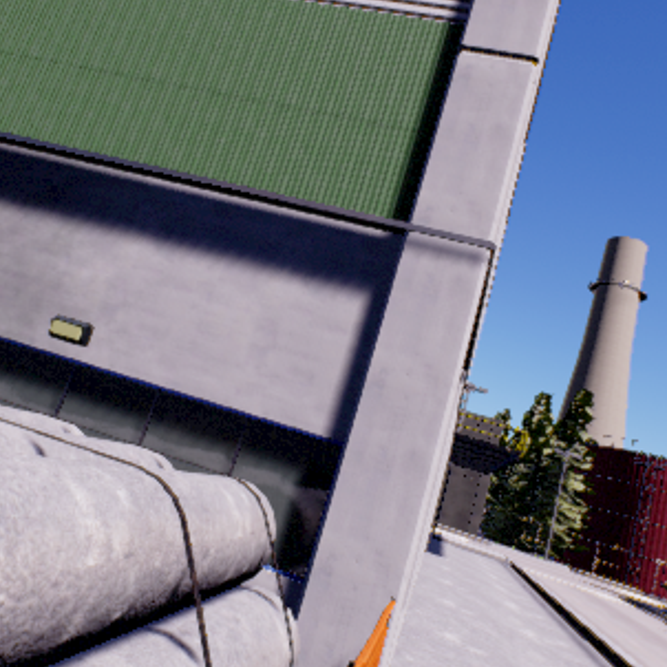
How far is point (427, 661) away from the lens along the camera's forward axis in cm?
1123

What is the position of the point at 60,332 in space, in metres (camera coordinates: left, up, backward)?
(3.30, 0.04, -8.46)

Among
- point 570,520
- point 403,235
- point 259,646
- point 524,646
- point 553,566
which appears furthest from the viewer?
point 570,520

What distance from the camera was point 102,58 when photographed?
9.56 m

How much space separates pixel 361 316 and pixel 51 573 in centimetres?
547

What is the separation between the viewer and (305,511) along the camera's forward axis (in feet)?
26.2

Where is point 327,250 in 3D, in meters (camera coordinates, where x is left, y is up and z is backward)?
(0.08, 1.03, -8.46)

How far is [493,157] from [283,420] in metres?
3.90

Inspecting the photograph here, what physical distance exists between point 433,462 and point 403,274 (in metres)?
2.08

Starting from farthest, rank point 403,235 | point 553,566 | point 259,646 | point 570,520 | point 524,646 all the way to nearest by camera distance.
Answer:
1. point 570,520
2. point 553,566
3. point 524,646
4. point 403,235
5. point 259,646

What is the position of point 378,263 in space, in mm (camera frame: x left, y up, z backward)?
(-525, 853, -8343)

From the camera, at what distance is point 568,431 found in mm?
72194

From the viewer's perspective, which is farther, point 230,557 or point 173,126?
point 173,126

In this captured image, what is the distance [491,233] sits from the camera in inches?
316

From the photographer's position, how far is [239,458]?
8.21 metres

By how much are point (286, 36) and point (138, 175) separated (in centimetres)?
275

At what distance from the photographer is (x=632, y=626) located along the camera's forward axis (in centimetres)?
3031

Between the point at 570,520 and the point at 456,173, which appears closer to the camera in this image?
the point at 456,173

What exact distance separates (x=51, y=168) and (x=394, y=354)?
17.4ft

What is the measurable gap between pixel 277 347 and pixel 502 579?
2998 centimetres

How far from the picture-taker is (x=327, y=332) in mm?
8252

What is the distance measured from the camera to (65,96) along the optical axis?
9.51m
